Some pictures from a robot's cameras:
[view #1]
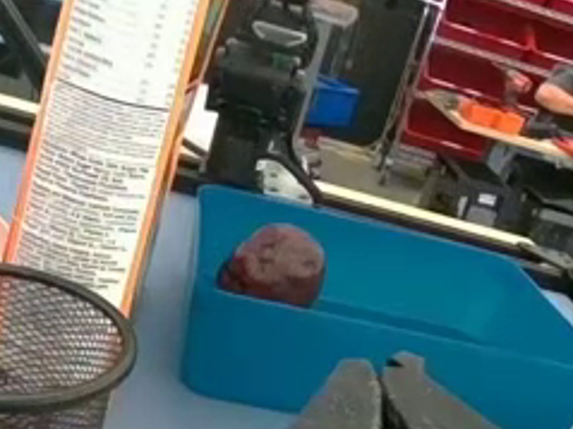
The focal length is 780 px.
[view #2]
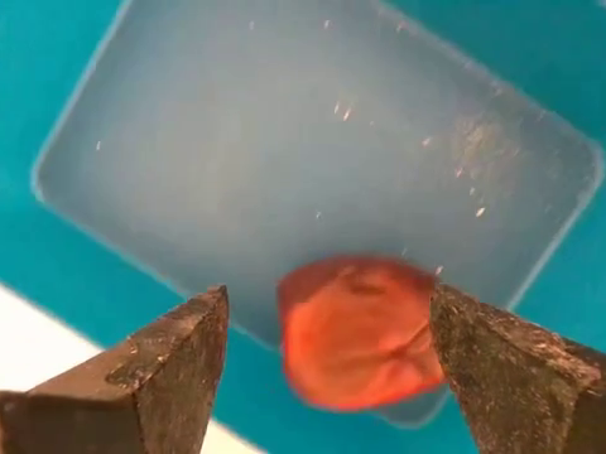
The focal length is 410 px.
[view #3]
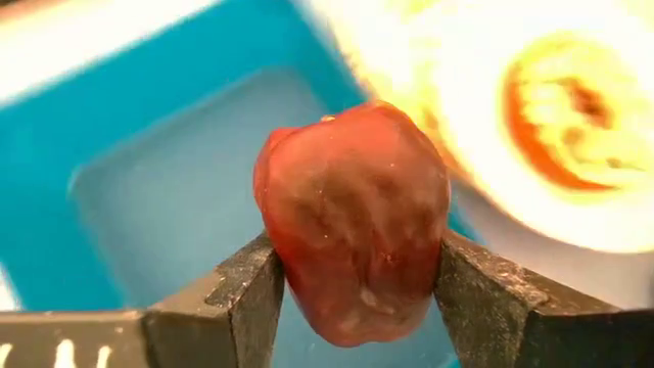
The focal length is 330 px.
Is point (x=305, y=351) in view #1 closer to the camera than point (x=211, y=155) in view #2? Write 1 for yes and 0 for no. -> 0
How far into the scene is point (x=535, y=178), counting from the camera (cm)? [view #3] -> 21cm
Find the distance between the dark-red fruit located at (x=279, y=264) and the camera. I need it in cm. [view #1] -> 52cm
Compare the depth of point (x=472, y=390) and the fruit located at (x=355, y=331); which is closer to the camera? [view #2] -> Point (x=472, y=390)
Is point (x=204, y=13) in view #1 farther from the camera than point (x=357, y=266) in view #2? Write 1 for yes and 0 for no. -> 1
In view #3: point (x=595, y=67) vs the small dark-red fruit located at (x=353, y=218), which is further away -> Point (x=595, y=67)
